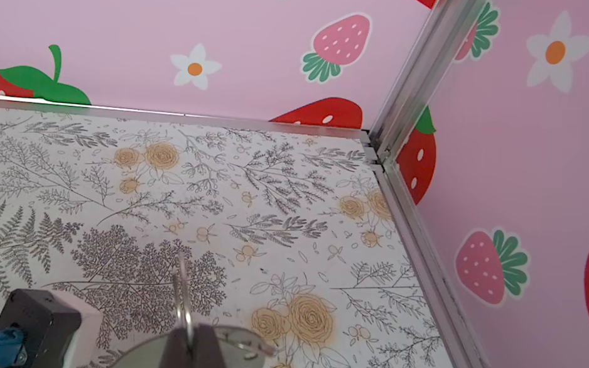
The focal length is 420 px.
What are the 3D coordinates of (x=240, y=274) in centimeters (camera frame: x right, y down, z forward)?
(-5.4, 7.8, 41.6)

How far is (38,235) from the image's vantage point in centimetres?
36.8

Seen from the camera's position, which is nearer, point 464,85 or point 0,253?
point 0,253

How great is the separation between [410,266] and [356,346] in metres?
0.112

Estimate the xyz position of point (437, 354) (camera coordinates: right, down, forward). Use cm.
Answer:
(11.6, 13.4, 43.4)

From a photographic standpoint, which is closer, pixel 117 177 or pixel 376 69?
pixel 117 177

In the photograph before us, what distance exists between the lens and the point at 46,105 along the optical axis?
0.480 meters

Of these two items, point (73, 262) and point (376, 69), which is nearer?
point (73, 262)

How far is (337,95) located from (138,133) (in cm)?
26.8

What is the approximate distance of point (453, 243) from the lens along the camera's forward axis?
1.776 feet

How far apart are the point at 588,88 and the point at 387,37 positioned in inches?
8.09

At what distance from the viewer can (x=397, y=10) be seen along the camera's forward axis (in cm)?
50.8

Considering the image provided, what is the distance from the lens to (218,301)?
1.287ft

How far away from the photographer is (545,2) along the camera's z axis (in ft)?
1.384

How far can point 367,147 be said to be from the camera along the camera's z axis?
0.610 metres

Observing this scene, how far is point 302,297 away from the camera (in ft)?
1.387

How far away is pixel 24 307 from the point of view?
0.659ft

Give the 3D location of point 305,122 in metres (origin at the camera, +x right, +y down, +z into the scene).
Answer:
(0.012, -0.083, 0.606)

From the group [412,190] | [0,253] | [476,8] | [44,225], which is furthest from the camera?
[412,190]

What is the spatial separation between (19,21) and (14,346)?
0.370m

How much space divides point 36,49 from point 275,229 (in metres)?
0.343

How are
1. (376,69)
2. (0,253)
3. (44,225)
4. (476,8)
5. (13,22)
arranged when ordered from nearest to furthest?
1. (0,253)
2. (44,225)
3. (13,22)
4. (476,8)
5. (376,69)

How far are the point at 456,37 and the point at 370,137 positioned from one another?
0.563 feet
